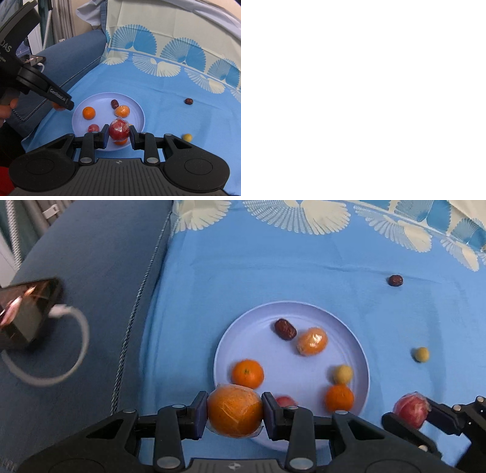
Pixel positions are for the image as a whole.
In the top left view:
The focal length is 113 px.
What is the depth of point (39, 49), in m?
0.789
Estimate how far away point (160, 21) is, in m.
0.454
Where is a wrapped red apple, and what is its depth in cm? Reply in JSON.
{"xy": [119, 131], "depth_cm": 12.7}
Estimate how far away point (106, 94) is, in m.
0.365
